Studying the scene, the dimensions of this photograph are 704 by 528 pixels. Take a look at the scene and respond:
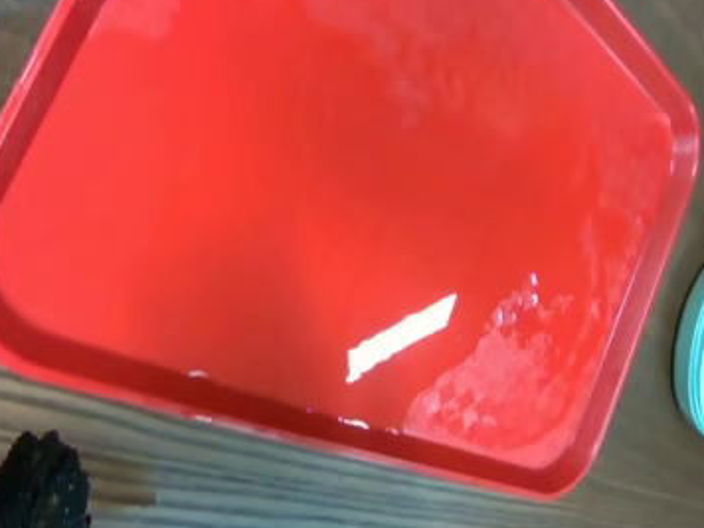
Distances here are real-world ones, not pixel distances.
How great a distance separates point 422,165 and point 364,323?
87mm

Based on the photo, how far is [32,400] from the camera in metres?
0.252

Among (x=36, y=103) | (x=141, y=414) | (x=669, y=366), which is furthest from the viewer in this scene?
(x=669, y=366)

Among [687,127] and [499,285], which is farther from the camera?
[687,127]

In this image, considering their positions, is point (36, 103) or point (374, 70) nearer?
point (36, 103)

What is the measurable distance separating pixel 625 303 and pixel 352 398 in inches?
9.26

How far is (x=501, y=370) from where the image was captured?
0.392 metres

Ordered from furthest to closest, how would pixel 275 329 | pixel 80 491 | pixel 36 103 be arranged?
1. pixel 275 329
2. pixel 36 103
3. pixel 80 491

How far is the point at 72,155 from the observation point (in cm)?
24.1

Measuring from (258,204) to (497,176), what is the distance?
148 mm

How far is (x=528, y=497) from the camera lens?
41.5 cm

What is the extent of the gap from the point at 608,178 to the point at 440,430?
7.94 inches

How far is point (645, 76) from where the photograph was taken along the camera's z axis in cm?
41.6

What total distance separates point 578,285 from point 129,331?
0.287 metres

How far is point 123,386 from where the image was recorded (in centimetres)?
25.3

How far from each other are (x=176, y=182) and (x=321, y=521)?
19.0 cm

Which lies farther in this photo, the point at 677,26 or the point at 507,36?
the point at 677,26

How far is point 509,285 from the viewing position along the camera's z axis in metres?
0.383

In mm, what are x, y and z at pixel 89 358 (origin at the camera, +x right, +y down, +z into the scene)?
(-99, 36, 253)

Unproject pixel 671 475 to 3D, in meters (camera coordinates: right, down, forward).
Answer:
(0.281, 0.186, 0.544)

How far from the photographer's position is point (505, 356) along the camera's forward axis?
392 mm

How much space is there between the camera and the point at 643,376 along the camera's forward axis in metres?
0.492

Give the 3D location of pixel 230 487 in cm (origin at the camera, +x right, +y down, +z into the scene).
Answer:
(-5.6, 10.4, 30.5)
